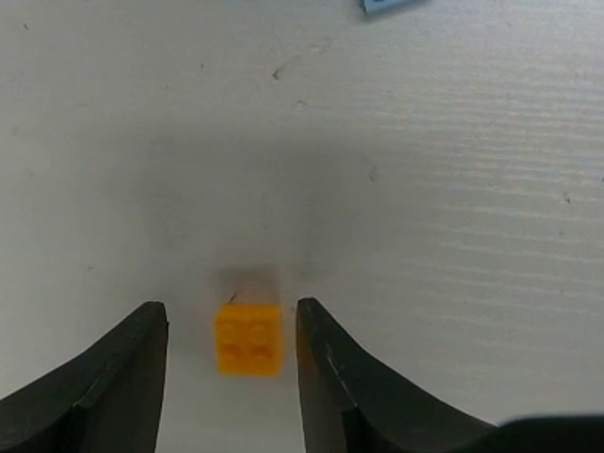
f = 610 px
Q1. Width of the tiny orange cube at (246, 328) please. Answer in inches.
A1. ~0.7 inches

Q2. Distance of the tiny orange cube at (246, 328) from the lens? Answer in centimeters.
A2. ~15.7 centimeters

